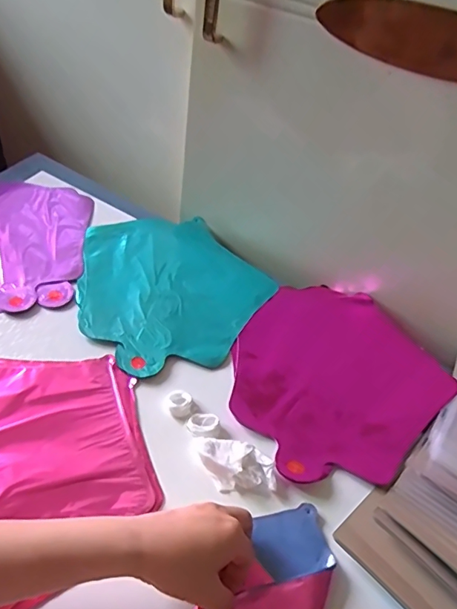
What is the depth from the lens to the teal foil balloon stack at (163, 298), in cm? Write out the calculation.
Opposite edges: (75, 292), (276, 292)
Physical size across the line of sight ≈ 24.4 cm
Size in the image = 276 - 75 = 201 px
Focal length ≈ 490 px
Depth = focal length · physical size / size in the image = 490 · 24.4 / 201 = 59.5 cm
